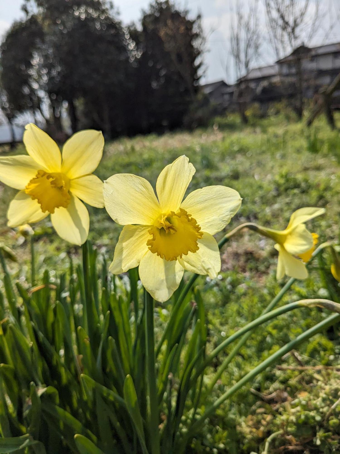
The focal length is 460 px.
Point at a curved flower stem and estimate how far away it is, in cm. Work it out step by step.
Pixel: (265, 311)
Endpoints: (207, 391), (322, 243)
Apparent size = √((322 - 207)² + (391 - 243)²) = 187 px
True size ≈ 14.6 cm
Depth = focal length · true size / apparent size = 460 · 14.6 / 187 = 35.9 cm
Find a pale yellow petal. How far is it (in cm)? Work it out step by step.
Pixel: (212, 207)
Endpoints: (180, 207), (240, 203)
Apparent size = √((240 - 180)² + (207 - 203)²) = 60 px
True size ≈ 3.5 cm
Depth = focal length · true size / apparent size = 460 · 3.5 / 60 = 26.8 cm
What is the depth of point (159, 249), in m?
0.26
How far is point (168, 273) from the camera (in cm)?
26.4
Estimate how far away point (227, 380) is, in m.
0.49
